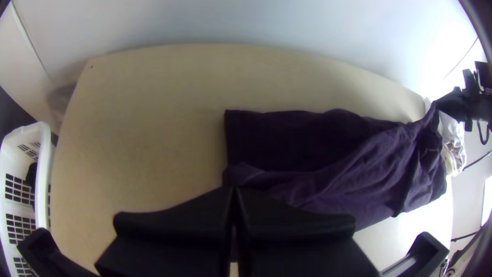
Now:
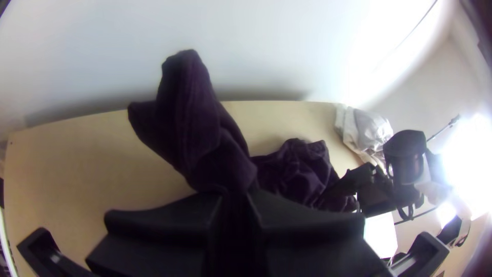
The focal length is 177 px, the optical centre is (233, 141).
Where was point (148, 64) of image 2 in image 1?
[283, 14]
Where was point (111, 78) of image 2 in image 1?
[239, 19]
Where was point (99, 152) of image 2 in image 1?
[240, 78]
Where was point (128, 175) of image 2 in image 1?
[281, 107]
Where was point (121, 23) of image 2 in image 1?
out of view
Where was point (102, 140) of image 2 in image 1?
[243, 67]
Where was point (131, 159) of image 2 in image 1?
[283, 93]
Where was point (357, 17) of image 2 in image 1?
out of view
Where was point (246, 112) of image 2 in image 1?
[370, 80]
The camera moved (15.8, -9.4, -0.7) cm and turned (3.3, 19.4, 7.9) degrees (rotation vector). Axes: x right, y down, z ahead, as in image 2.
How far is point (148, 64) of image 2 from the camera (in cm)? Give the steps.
Match in image 1: (283, 14)
Lens distortion: too large to triangulate
Depth ≈ 34.9 cm
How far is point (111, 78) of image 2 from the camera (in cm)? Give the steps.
Match in image 1: (239, 19)
Lens distortion: too large to triangulate
Depth ≈ 32.8 cm
